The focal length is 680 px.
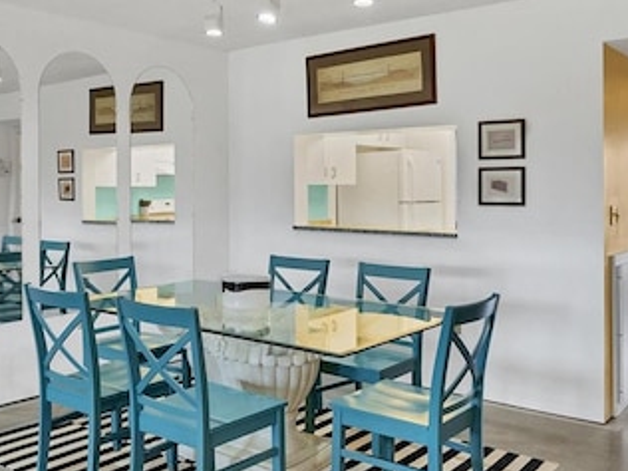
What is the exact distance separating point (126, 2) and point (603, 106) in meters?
2.86

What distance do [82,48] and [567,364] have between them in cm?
365

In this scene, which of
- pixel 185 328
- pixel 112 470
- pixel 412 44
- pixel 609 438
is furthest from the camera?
pixel 412 44

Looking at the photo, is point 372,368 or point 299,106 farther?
point 299,106

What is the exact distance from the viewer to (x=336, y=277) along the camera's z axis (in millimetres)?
5085

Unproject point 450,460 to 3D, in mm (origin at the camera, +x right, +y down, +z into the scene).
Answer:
(659, 1100, 3507)

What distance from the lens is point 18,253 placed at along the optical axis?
13.7 ft

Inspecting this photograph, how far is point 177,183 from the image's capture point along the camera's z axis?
5228 mm

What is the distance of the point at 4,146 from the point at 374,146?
2519 mm

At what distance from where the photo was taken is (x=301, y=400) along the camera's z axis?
346cm

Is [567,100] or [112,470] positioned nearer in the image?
[112,470]

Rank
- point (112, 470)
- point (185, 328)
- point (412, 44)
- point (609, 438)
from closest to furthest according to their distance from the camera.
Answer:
point (185, 328) → point (112, 470) → point (609, 438) → point (412, 44)

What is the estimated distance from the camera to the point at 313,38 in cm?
507

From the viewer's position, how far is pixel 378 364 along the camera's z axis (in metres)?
3.40

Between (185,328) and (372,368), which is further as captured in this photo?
(372,368)

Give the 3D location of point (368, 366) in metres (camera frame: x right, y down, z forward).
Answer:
(0.25, 0.63, 3.37)

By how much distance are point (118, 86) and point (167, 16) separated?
0.68m

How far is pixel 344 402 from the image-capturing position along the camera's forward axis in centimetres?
287

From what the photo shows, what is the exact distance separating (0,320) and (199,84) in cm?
236

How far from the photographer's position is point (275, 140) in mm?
5366

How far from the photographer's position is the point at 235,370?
11.1 ft

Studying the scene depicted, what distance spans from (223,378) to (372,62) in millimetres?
2511

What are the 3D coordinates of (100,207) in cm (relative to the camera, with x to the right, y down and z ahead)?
(-152, -20, 472)
